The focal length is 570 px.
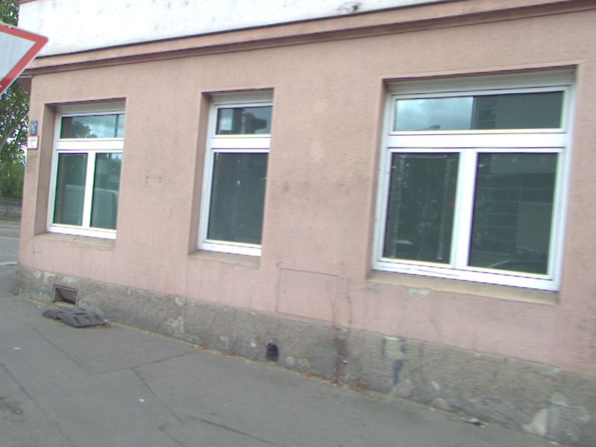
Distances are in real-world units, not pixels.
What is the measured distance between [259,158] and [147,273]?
196 centimetres

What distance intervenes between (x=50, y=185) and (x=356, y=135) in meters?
4.83

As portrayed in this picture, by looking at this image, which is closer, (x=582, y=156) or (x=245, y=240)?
(x=582, y=156)

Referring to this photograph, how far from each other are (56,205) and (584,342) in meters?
6.73

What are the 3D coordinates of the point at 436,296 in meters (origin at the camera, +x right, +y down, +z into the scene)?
(1.23, 0.64, 5.33)

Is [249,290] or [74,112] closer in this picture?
[249,290]

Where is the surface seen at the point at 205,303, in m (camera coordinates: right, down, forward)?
(-1.07, 0.89, 6.47)

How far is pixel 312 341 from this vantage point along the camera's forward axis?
5800 millimetres

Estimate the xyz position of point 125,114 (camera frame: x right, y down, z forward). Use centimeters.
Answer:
(-232, -141, 743)

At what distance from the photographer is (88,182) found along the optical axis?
7719 millimetres

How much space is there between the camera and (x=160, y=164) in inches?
270

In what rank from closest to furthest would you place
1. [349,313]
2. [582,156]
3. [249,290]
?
[582,156] < [349,313] < [249,290]

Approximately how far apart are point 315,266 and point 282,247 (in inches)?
16.7

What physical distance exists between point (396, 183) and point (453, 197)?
552mm

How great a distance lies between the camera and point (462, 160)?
5.42 metres

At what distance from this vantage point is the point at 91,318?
6.80m

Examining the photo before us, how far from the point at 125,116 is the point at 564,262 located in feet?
17.6

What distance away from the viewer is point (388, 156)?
5.84 metres

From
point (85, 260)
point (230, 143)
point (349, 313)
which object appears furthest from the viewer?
point (85, 260)

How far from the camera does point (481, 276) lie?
17.7 feet

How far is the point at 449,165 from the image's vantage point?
552 centimetres

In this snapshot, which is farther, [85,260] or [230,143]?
[85,260]

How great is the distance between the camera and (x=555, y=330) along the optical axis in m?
4.91
